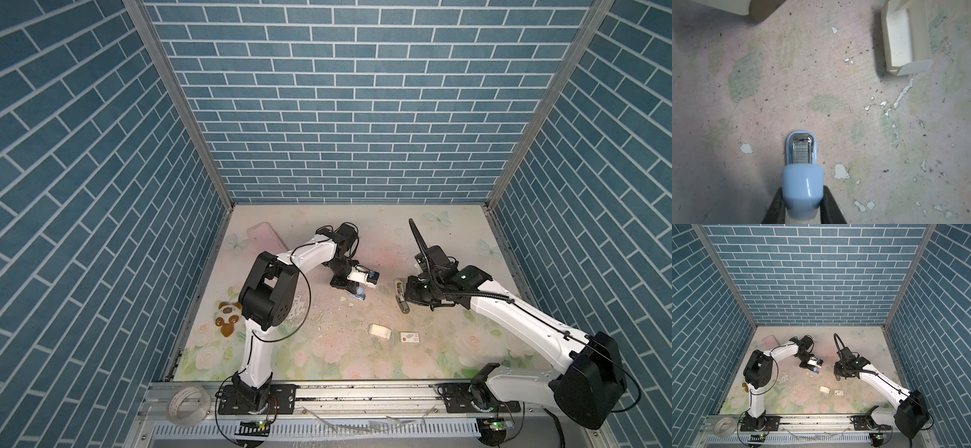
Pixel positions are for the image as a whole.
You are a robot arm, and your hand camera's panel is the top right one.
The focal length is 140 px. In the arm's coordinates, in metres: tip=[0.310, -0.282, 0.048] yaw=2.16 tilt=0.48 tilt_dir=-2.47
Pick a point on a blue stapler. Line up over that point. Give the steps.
Blue stapler: pixel (801, 178)
Going straight down, the gripper lands at: (801, 192)
Gap right in the picture: about 0.002 m
Gap up in the picture: about 0.016 m
Picture right, in the arm's axes = (cos(yaw), sin(yaw)) = (cos(2.16), sin(2.16)) = (-0.556, 0.831)
Picture up, in the arm's axes = (-sin(yaw), cos(yaw)) = (-0.831, -0.556)
Move = gap right * picture right + gap up * picture up = 0.002 * (-0.556, 0.831) + 0.016 * (-0.831, -0.556) = (-0.014, -0.007) m
Goal = tip + move = (0.310, -0.282) + (-0.014, -0.007) = (0.296, -0.289) m
Distance to move = sqrt((-0.014)^2 + (-0.007)^2) = 0.016 m
Lined up to begin with (within 0.02 m)? 0.016 < 0.02, so yes
